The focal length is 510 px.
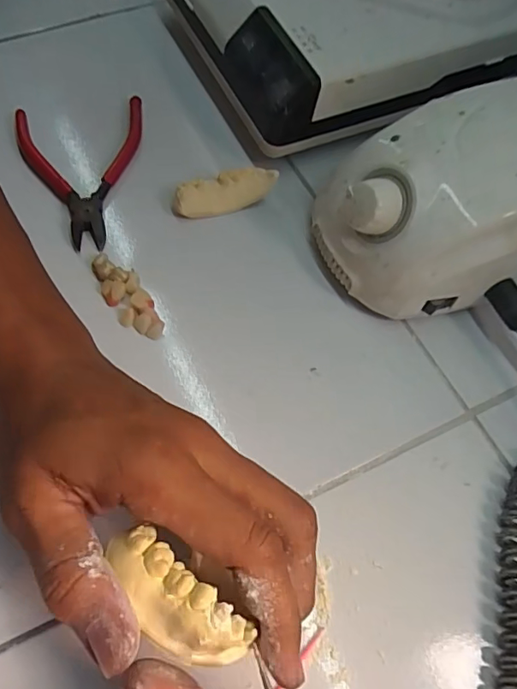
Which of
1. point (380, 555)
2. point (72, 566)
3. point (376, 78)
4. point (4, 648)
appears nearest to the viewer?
point (72, 566)

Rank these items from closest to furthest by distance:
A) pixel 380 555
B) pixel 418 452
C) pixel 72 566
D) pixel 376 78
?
pixel 72 566
pixel 380 555
pixel 418 452
pixel 376 78

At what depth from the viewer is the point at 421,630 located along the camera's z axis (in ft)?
0.813

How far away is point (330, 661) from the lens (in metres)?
0.235

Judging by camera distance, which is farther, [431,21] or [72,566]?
[431,21]

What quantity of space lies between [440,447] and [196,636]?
0.580ft

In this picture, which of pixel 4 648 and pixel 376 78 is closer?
pixel 4 648

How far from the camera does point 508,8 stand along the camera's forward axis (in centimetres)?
34.7

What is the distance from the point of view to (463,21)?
1.111 feet

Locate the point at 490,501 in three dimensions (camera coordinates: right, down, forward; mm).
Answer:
(118, 82, 282)

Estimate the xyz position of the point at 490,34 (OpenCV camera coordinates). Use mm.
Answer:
(141, -193, 346)

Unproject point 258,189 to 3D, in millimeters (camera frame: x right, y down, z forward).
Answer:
(-2, -99, 334)

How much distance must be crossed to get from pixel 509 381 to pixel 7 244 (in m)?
0.289

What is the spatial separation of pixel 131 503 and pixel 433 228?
0.200 m

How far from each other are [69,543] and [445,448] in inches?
8.09

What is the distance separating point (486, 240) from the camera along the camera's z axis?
0.275 meters

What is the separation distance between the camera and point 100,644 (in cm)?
15.5

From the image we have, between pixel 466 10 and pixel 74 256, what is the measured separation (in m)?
0.285

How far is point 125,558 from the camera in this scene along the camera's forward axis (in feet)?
0.569

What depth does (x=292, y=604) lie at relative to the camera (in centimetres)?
17.5

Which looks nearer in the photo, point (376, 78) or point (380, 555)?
point (380, 555)

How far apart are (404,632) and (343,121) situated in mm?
293

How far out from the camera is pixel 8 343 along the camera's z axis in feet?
0.704
